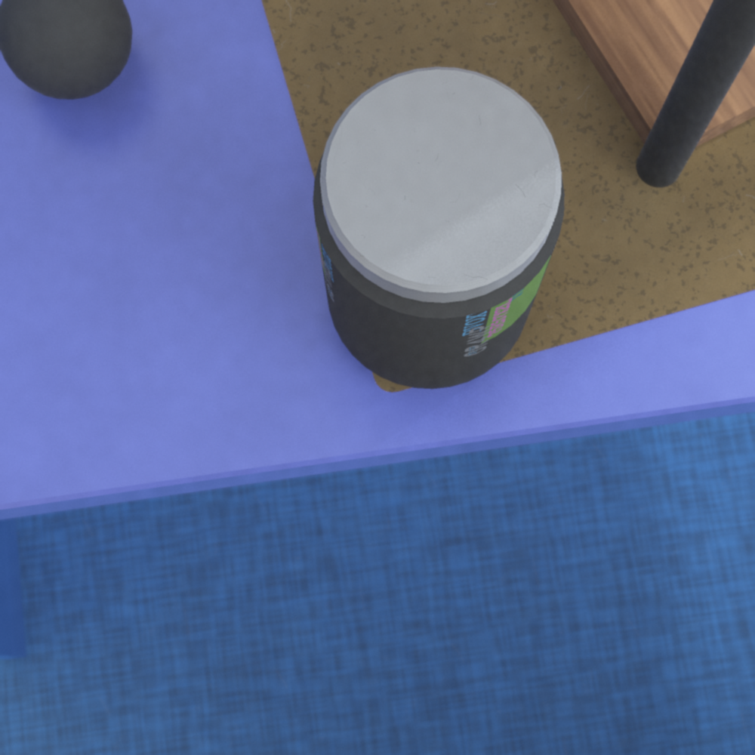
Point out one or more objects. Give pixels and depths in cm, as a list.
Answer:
- ball (66, 44): 51.9 cm

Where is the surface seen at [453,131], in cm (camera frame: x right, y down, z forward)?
(2.5, -8.1, 41.9)

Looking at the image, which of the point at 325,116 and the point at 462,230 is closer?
the point at 462,230

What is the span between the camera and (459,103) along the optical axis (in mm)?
422

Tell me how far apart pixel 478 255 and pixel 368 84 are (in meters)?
0.187

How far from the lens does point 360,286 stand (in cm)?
42.7

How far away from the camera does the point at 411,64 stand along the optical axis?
0.570m

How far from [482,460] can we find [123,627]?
447mm

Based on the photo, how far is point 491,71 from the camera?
56.8cm

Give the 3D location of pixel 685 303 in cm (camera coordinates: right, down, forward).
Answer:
(13.2, -3.2, 54.3)

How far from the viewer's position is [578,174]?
1.827ft

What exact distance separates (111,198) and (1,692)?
0.990 m

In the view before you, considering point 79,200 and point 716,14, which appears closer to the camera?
point 716,14

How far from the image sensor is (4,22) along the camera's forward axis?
1.720ft

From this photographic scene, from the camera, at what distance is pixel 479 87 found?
423 millimetres

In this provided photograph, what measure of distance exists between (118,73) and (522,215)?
222 millimetres

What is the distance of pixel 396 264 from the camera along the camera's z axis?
40.9cm

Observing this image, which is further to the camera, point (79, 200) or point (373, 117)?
point (79, 200)
